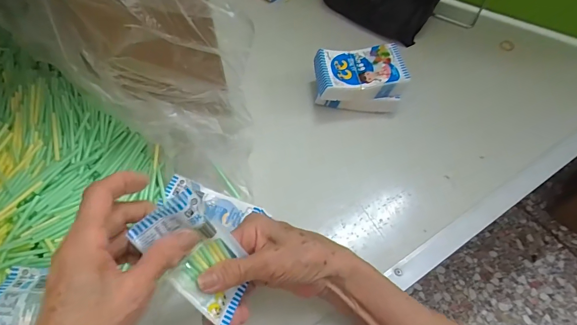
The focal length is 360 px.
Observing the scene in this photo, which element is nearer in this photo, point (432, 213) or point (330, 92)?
point (432, 213)

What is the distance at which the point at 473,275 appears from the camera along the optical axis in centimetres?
100.4

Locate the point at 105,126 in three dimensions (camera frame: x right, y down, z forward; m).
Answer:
(-0.208, -0.041, 0.410)

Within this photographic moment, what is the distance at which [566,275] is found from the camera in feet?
3.33

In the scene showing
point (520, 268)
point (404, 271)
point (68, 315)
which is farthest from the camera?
point (520, 268)

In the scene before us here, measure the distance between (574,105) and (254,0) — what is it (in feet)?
1.63

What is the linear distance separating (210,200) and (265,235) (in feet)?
0.40

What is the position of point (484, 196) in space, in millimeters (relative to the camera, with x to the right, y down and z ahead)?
(224, 38, 411)

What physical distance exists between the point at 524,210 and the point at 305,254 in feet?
3.63

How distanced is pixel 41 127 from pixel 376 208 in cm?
38.8

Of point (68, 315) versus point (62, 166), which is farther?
point (62, 166)

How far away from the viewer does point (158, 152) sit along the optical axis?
1.358 ft

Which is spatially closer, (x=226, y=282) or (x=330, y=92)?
(x=226, y=282)

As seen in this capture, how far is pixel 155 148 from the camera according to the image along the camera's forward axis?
415 mm

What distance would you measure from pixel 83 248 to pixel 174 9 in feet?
0.65

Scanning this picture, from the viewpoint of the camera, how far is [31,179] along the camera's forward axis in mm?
370

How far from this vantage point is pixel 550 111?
1.719 feet

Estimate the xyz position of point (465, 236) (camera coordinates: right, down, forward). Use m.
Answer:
(0.188, 0.079, 0.382)

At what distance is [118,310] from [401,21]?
19.88 inches

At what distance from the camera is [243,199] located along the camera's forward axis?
1.340 feet

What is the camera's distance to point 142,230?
0.854 feet

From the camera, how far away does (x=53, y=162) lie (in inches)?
14.94

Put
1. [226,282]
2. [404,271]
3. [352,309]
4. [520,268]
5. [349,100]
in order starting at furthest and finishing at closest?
1. [520,268]
2. [349,100]
3. [404,271]
4. [352,309]
5. [226,282]
